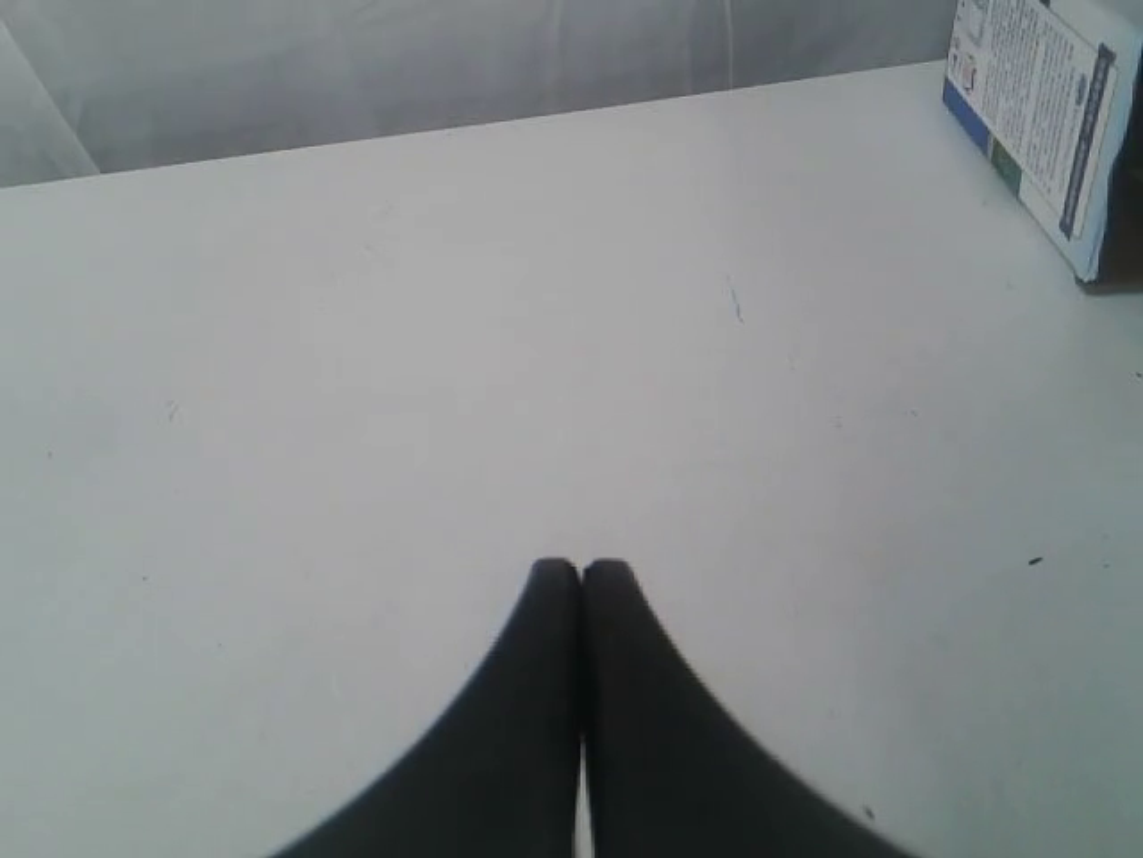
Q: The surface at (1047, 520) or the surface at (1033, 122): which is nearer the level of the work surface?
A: the surface at (1047, 520)
